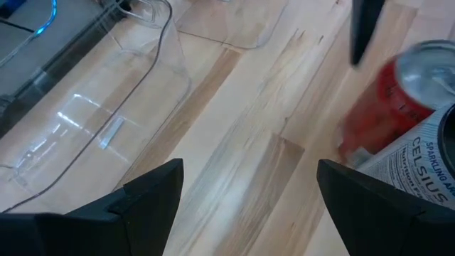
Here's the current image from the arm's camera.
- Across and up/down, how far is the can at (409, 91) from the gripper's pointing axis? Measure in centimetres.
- Right 9.9 centimetres and up 3.0 centimetres
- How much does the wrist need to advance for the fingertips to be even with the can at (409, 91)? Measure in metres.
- 0.041 metres
